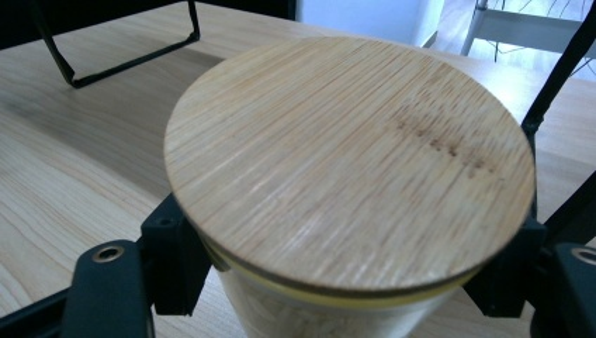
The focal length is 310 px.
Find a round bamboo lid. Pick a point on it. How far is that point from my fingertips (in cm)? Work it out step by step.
Where the fingertips would meet: pixel (321, 192), depth ≈ 11.2 cm
Round bamboo lid: pixel (350, 164), depth ≈ 4.5 cm
Forward = object depth - fingertip depth = 4.5 - 11.2 = -6.7 cm
Right of the fingertips ≈ -0.1 cm
Down from the fingertips ≈ -0.9 cm
Total distance = sqrt(forward^2 + right^2 + down^2) = sqrt((-6.7)^2 + (-0.1)^2 + (-0.9)^2) = 6.8 cm
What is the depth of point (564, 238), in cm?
14.1
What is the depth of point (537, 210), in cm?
21.7
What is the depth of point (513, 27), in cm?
148.2
